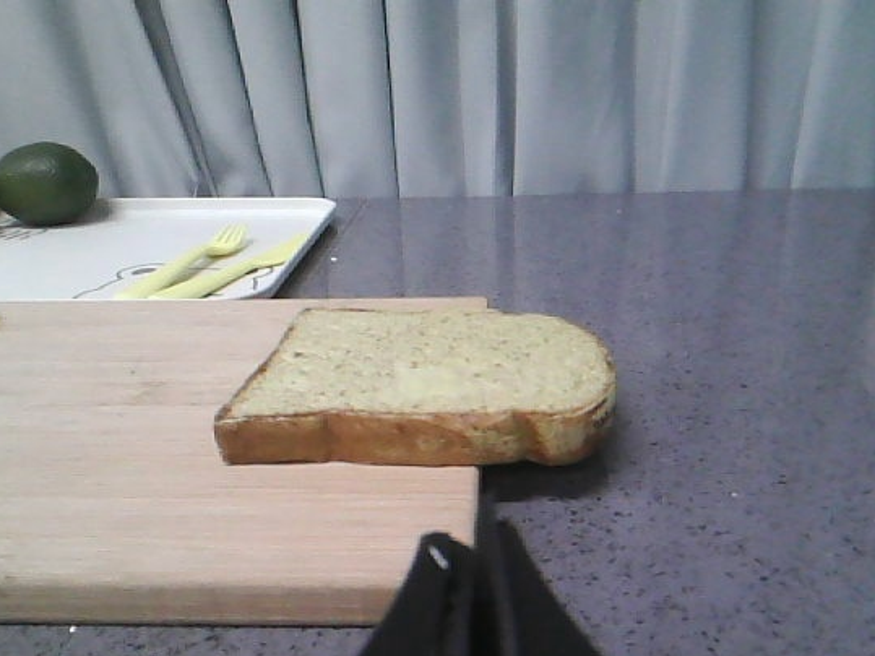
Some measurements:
Input: Would the part of the pale wooden cutting board near (94,507) survive a crop that discards the right half of the image?
Output: yes
Input: Were the photo reflected across its horizontal midline, where would the pale wooden cutting board near (94,507) end up, right or left?
Output: left
